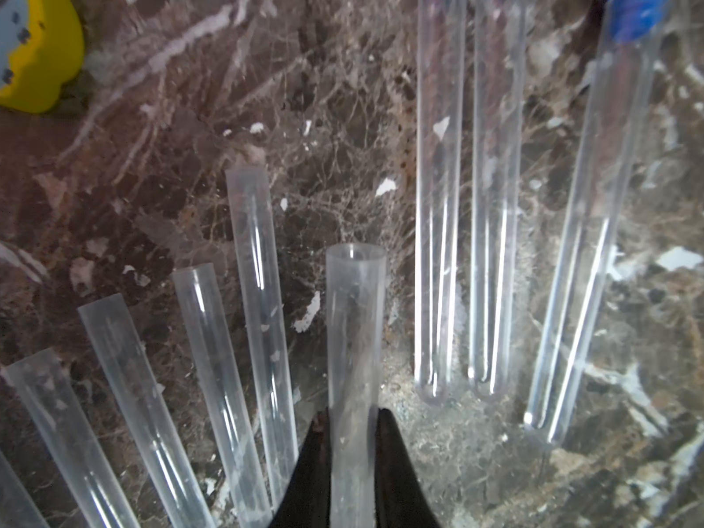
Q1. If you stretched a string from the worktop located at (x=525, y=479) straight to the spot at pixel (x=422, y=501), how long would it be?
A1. 10.2 centimeters

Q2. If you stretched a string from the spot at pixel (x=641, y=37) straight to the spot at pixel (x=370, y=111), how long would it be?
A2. 9.0 centimeters

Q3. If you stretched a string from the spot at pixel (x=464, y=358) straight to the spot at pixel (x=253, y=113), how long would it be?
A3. 12.5 centimeters

